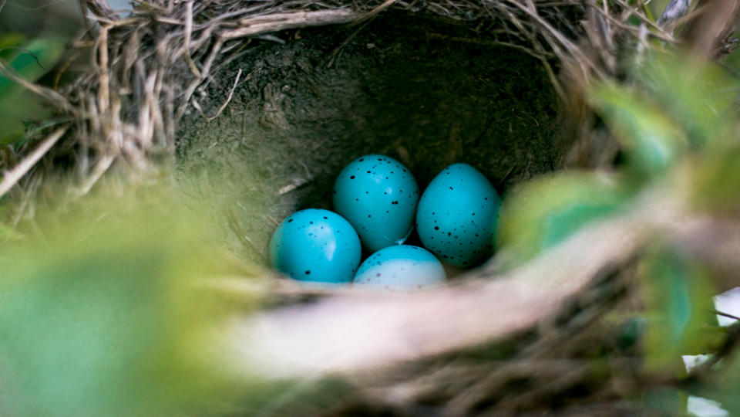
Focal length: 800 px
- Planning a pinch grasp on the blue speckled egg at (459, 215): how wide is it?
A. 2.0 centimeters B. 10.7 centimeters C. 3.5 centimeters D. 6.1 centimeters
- A
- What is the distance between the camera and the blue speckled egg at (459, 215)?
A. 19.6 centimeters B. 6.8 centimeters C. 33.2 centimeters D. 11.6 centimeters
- A
